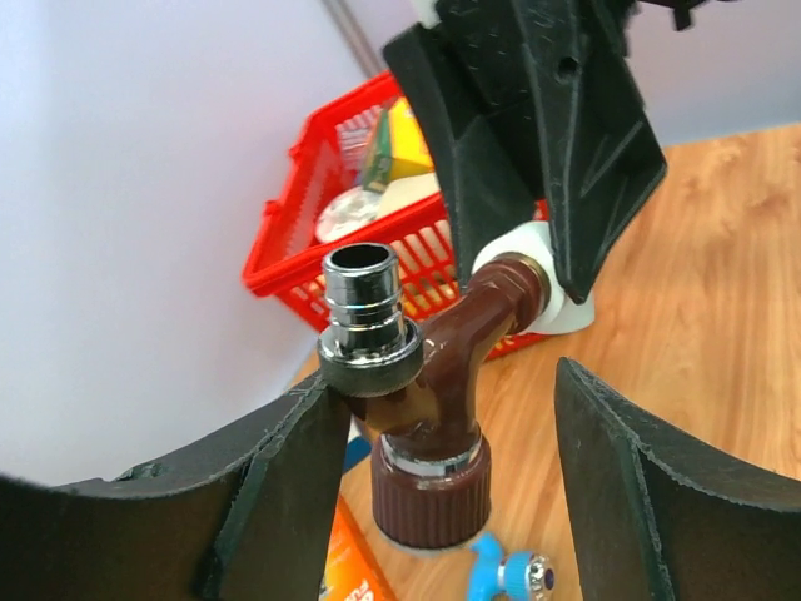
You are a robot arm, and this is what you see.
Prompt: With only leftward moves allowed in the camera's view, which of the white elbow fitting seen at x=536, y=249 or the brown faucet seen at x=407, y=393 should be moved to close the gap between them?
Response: The white elbow fitting

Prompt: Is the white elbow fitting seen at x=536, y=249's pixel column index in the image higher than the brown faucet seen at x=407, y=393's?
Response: Yes

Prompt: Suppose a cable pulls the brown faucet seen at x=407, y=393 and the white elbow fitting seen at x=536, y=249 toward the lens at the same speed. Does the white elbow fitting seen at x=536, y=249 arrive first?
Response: No

